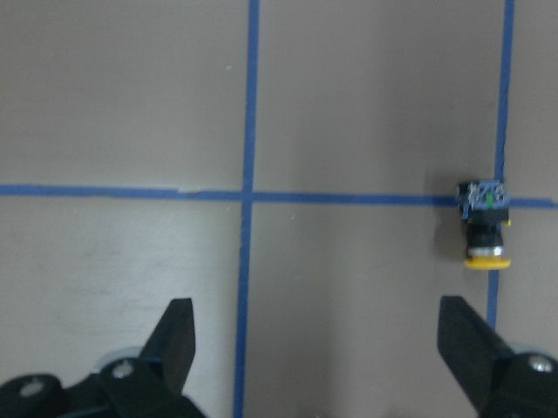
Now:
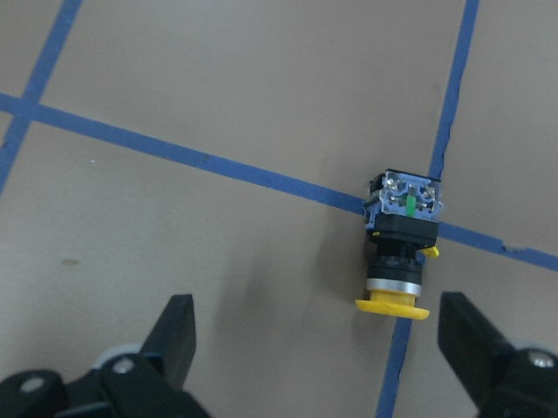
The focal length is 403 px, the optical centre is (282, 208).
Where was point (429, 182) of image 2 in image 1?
[499, 182]
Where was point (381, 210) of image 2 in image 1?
[471, 208]
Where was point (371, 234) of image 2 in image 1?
[466, 222]
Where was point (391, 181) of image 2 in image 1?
[474, 187]
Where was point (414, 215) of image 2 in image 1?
[492, 207]
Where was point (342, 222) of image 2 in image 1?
[445, 215]
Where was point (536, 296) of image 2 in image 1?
out of view
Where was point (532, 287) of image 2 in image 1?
out of view
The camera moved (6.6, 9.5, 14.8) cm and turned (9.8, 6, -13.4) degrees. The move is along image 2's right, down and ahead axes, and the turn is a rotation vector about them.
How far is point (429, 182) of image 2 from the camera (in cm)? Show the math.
Same point in image 1: (499, 182)
Lens distortion: small
Without the rotation = (499, 182) rotated by (-9.8, -6, 13.4) degrees = (442, 295)
Parallax in y = 295 − 182 = 113 px
Pixels from centre = 295 − 208 = 87 px
Depth = (focal length × move down − pixels from centre × move ahead) / parallax = (403 × 9.5 − 87 × 14.8) / 113 = (3828.5 − 1287.6) / 113 = 2540.9 / 113 = 22.5 cm
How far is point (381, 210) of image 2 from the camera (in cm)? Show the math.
Same point in image 1: (471, 208)
Lens distortion: small
Without the rotation = (471, 208) rotated by (-9.8, -6, 13.4) degrees = (413, 314)
Parallax in y = 314 − 210 = 104 px
Pixels from centre = 314 − 208 = 106 px
Depth = (focal length × move down − pixels from centre × move ahead) / parallax = (403 × 9.5 − 106 × 14.8) / 104 = (3828.5 − 1568.8) / 104 = 2259.7 / 104 = 21.7 cm
